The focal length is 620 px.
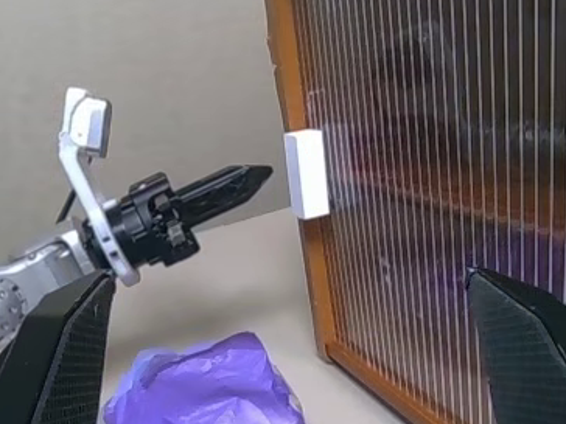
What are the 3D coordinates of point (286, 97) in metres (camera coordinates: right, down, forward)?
(0.002, -0.073, 0.397)

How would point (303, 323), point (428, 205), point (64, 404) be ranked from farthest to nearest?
point (303, 323) → point (428, 205) → point (64, 404)

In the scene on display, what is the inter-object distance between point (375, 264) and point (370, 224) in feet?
0.084

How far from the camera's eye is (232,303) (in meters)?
0.562

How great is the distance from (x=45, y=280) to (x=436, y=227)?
249mm

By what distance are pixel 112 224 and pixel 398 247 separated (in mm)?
186

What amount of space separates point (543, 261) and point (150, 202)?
0.818 feet

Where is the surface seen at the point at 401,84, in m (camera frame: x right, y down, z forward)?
(0.058, -0.062, 0.310)

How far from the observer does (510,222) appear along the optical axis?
271mm

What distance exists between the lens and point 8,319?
378 mm

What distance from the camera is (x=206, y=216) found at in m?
0.425

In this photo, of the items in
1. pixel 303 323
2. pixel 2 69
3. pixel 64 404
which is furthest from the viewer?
pixel 2 69

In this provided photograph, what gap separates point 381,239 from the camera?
0.365 meters

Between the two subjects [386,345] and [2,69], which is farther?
[2,69]

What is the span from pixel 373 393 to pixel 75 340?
36.2cm

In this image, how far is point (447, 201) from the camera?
0.305 metres

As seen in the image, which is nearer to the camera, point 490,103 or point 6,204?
point 490,103

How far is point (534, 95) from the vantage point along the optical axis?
0.794ft

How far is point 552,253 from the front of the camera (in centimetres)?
25.5

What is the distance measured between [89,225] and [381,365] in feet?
0.702

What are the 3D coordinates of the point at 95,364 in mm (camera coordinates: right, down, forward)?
(-30, 24, 93)

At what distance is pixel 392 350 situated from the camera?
383 millimetres
